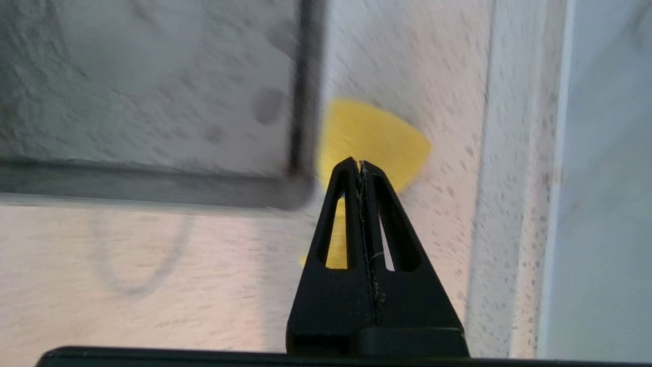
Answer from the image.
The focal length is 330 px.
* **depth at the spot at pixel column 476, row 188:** 215 millimeters.
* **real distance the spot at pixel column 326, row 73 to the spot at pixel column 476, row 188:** 123 millimeters.
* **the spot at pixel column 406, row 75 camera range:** 212 millimeters.
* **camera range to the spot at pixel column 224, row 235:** 197 millimeters.
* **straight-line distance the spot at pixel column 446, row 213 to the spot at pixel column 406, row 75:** 93 millimeters.
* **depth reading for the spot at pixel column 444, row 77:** 215 millimeters.
